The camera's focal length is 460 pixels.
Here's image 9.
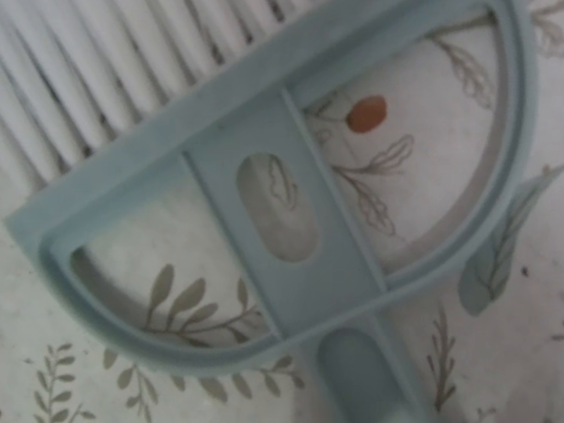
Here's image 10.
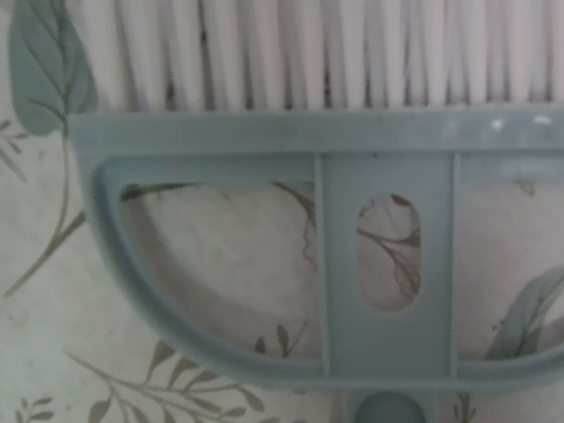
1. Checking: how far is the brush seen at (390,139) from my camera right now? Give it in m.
0.074 metres
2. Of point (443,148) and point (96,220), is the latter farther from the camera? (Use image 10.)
Yes
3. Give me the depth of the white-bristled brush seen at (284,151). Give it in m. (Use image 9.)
0.090 metres
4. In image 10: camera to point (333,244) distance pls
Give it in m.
0.084 metres
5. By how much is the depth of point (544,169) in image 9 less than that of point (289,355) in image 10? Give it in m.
0.023 metres
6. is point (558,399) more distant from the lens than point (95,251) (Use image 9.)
No
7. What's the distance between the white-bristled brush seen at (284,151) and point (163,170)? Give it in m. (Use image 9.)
0.025 metres
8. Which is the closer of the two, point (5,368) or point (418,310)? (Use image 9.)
Point (418,310)
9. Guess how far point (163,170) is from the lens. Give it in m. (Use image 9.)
0.098 metres
